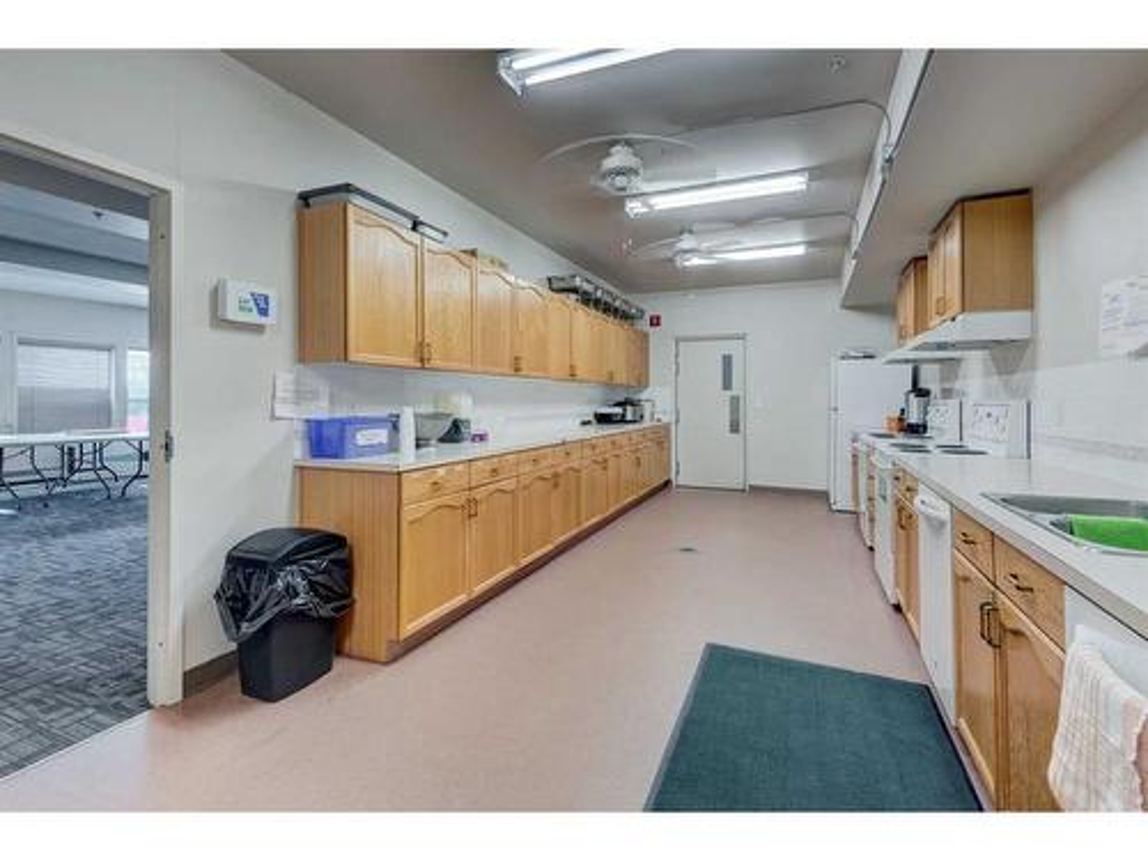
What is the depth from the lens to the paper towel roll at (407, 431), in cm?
293.8
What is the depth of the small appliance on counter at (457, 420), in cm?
359.9
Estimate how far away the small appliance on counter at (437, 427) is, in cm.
350.8
